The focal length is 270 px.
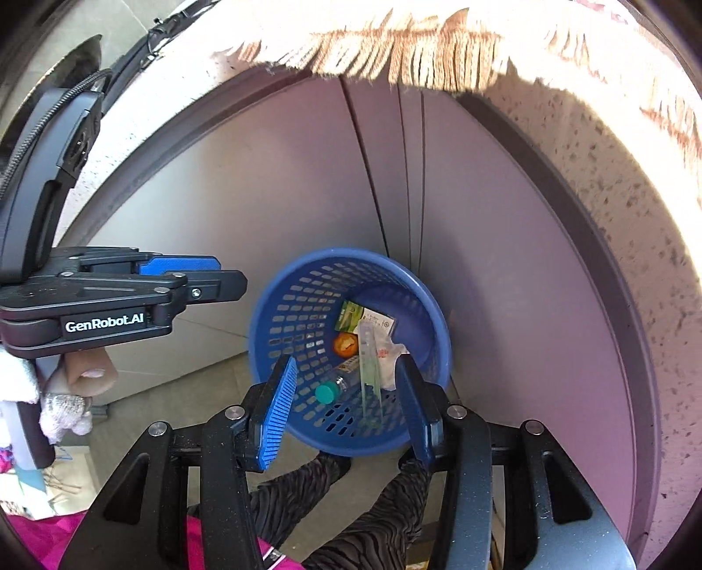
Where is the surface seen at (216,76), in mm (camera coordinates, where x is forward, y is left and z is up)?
(124, 88, 146)

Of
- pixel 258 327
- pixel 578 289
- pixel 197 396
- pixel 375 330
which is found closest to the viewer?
pixel 578 289

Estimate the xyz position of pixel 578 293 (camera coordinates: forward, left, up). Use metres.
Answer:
(0.102, -0.120, -0.001)

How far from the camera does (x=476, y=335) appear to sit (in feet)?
1.056

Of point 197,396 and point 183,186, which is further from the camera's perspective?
point 197,396

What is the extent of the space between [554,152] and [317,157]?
0.787 feet

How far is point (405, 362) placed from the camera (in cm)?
10.6

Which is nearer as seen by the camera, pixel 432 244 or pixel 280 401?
pixel 280 401

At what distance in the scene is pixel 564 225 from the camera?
9.7 centimetres

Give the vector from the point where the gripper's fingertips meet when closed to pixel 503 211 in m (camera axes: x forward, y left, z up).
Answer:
(0.021, -0.102, 0.089)

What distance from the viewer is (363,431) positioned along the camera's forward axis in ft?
1.050

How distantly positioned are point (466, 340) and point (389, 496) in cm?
34.8

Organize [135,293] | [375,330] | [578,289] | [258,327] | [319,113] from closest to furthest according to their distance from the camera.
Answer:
[135,293], [578,289], [319,113], [258,327], [375,330]

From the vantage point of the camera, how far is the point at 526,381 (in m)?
0.202

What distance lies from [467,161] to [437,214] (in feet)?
0.418

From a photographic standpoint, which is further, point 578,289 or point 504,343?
point 504,343

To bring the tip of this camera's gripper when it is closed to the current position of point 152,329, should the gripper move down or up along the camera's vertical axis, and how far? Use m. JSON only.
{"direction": "up", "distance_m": 0.023}

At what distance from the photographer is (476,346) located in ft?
1.119

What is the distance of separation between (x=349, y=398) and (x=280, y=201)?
0.299 metres

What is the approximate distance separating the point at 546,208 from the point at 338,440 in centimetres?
32.6

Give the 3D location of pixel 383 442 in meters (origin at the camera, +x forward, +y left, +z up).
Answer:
(0.273, -0.042, -0.172)

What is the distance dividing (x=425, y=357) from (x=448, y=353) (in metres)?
0.239

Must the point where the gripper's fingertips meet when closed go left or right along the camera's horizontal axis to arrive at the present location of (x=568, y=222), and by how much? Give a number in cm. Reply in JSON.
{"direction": "right", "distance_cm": 10.4}

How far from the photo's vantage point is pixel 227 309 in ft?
1.705

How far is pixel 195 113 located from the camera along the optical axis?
15.0cm

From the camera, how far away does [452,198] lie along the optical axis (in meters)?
0.227

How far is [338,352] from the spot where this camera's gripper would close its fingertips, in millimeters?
376
